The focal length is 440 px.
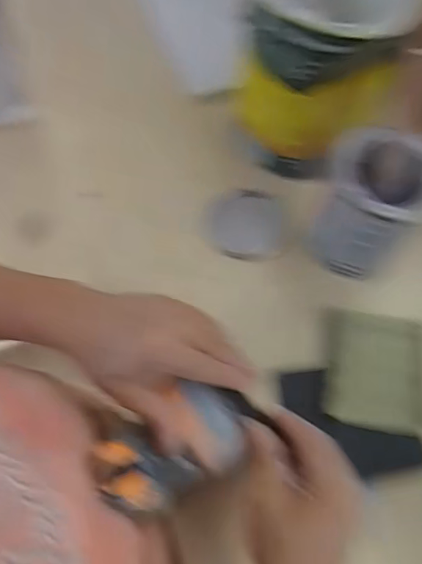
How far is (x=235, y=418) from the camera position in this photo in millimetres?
332

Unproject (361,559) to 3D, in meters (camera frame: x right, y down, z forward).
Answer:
(0.130, 0.239, 0.376)

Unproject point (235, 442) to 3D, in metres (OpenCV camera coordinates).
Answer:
(0.018, 0.119, 0.329)

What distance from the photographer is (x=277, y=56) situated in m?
0.406

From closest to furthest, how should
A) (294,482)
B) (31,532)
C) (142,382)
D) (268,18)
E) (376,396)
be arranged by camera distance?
(31,532) → (294,482) → (142,382) → (268,18) → (376,396)

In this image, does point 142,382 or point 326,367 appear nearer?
point 142,382

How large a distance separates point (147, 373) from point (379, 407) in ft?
0.810

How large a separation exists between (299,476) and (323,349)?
0.181m

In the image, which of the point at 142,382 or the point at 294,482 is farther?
the point at 142,382

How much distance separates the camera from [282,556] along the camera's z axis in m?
0.262

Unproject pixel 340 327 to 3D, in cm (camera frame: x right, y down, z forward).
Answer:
(13.5, 4.7, 45.2)

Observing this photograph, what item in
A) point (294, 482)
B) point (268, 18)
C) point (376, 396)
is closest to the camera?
point (294, 482)

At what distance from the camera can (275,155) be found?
1.685ft

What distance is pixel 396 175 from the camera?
42.4 cm

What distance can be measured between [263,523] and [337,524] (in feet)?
0.150

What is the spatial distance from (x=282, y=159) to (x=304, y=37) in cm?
15.5

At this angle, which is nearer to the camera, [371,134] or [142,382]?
[142,382]

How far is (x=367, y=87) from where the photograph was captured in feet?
1.342

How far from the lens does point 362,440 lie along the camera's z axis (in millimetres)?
415

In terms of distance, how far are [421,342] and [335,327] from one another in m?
0.096

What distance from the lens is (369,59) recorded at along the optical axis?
38.2 cm

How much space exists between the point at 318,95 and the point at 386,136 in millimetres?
75

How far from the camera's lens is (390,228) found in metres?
0.391
